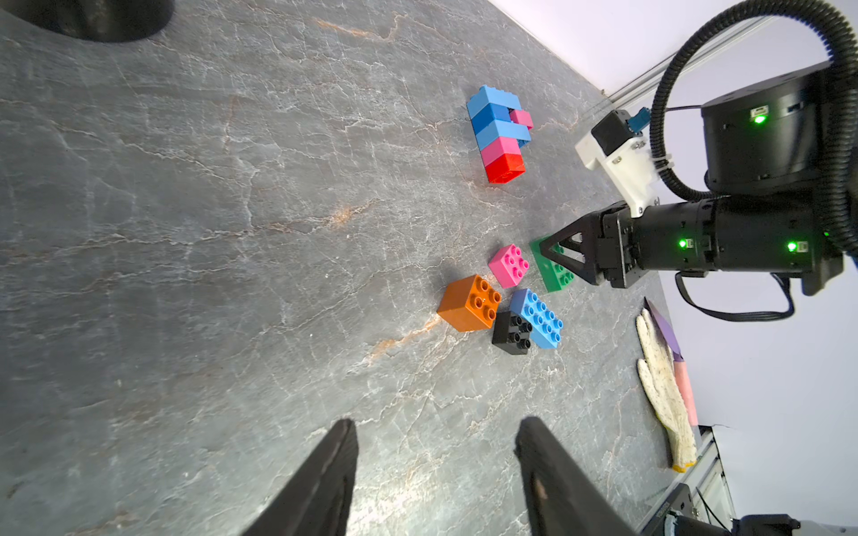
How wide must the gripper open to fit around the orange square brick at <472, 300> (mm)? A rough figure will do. To grasp the orange square brick at <472, 300>, the gripper must open about 47 mm.
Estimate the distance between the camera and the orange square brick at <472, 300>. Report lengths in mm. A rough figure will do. From the lens, the orange square brick at <472, 300> is about 248 mm away.
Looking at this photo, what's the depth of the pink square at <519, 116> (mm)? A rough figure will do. From the viewpoint of this photo, the pink square at <519, 116> is 372 mm away.
